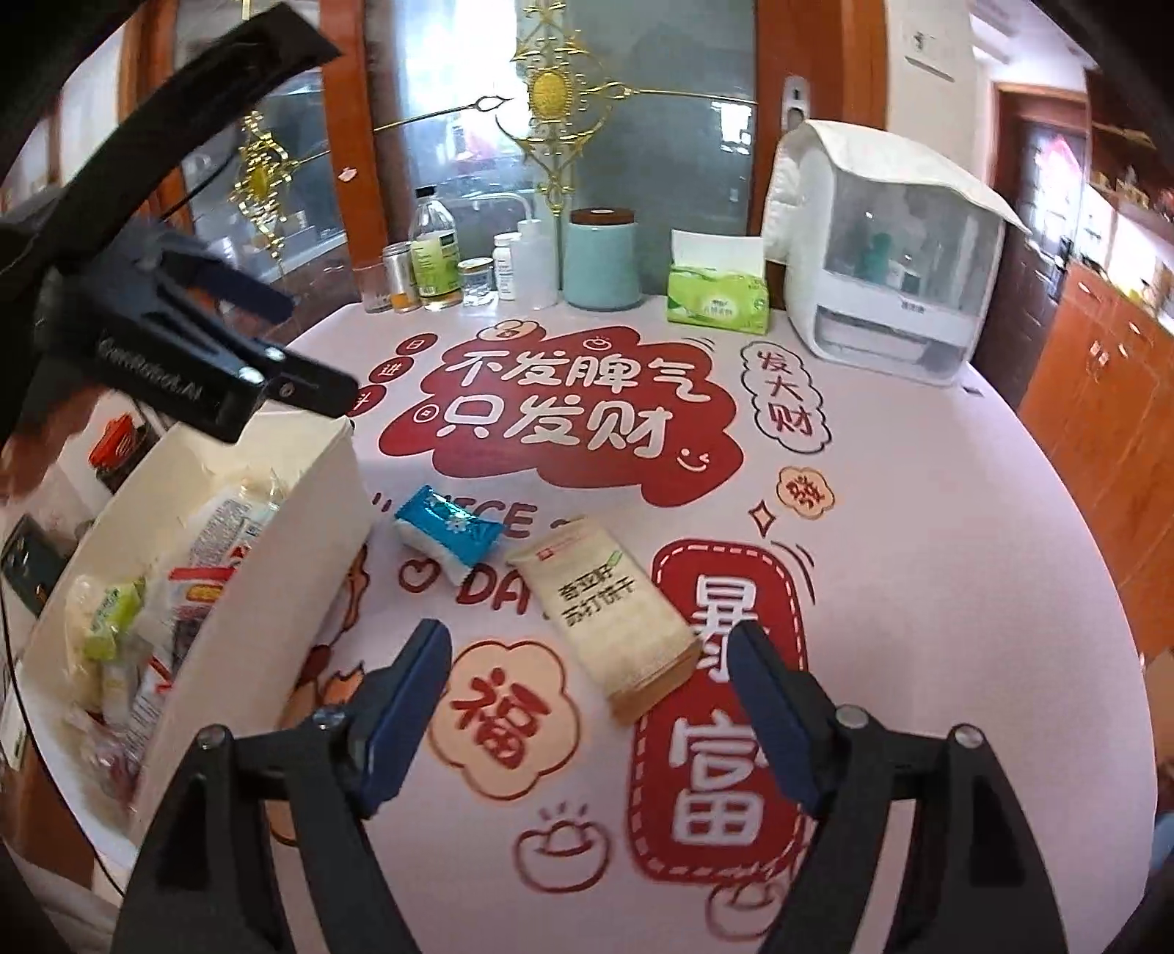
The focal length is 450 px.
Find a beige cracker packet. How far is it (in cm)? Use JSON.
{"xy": [606, 624], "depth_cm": 23.5}
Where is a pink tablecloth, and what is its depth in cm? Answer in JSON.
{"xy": [954, 551], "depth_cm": 26.7}
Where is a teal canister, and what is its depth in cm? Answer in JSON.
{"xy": [602, 257], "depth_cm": 51.5}
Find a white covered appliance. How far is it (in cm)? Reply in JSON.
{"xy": [888, 250], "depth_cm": 35.9}
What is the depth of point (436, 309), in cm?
61.7
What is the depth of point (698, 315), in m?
0.518
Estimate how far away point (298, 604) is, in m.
0.216
